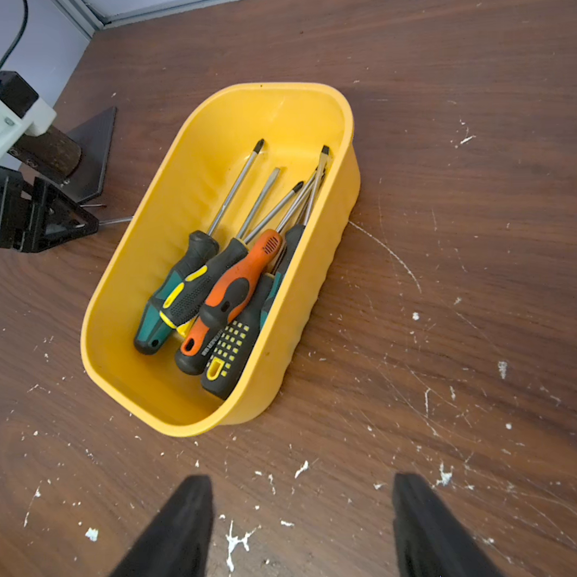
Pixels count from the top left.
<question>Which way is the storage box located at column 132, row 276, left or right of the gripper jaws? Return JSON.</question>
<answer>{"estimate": "left"}</answer>
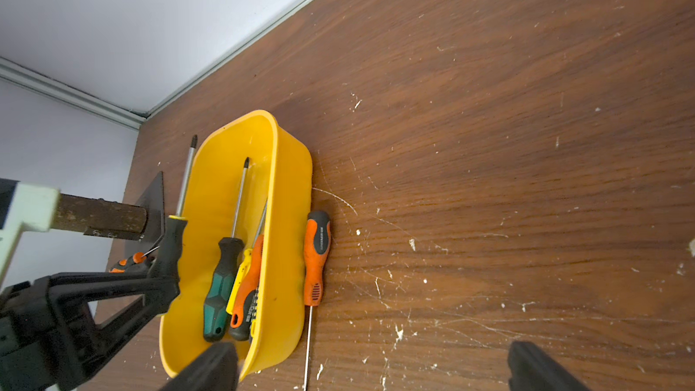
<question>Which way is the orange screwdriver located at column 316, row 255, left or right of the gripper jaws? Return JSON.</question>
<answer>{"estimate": "left"}</answer>
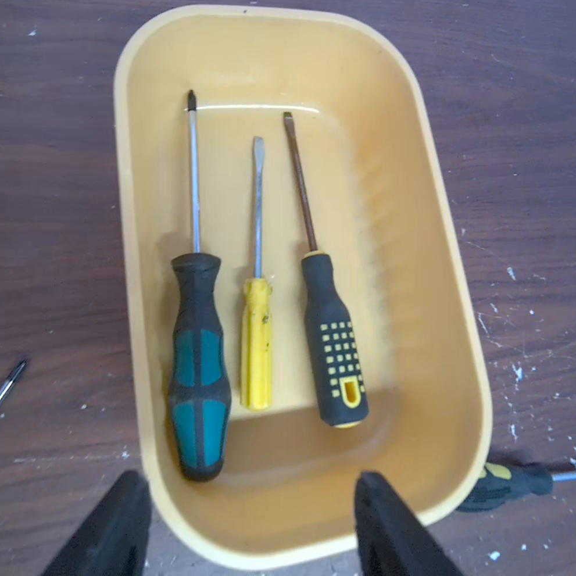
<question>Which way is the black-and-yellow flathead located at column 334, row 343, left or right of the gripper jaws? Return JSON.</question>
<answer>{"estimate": "right"}</answer>
